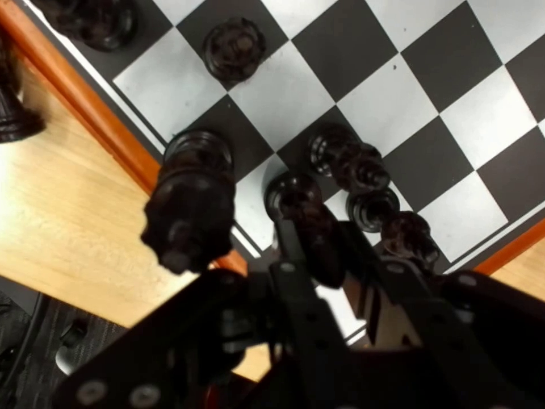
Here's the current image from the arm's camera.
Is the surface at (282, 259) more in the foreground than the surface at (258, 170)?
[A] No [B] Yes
B

